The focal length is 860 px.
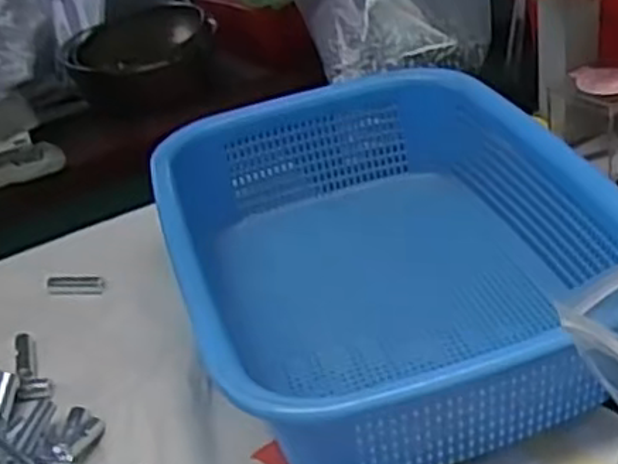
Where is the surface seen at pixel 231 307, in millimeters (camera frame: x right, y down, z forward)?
(-40, 40, 454)

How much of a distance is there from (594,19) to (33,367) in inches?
16.01

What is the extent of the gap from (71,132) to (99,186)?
5.0cm

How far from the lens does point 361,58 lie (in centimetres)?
63.0

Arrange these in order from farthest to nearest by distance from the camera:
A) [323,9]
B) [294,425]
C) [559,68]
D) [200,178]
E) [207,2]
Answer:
1. [207,2]
2. [323,9]
3. [559,68]
4. [200,178]
5. [294,425]

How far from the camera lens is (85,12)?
76.8cm

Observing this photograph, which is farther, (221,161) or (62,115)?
(62,115)

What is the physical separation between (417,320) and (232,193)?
0.504ft

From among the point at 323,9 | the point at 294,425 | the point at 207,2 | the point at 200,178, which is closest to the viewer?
the point at 294,425

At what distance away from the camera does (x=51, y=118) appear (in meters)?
0.690

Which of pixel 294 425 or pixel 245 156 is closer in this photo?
pixel 294 425

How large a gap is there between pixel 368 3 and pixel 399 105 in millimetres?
108

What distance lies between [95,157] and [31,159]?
0.095 metres

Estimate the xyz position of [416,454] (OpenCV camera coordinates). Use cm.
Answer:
(4.5, 9.3, 35.4)

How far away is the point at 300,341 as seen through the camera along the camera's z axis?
17.23 inches

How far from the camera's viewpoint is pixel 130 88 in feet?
2.399

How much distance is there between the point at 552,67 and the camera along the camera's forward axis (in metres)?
0.571

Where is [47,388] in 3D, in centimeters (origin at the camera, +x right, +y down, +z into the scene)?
(-13.5, 8.2, 46.4)

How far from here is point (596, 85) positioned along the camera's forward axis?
0.541 meters

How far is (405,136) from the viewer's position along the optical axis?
57.0 cm

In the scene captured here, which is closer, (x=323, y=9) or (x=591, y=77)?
(x=591, y=77)

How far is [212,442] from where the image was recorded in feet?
1.324

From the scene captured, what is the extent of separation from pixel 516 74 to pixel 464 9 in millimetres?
58
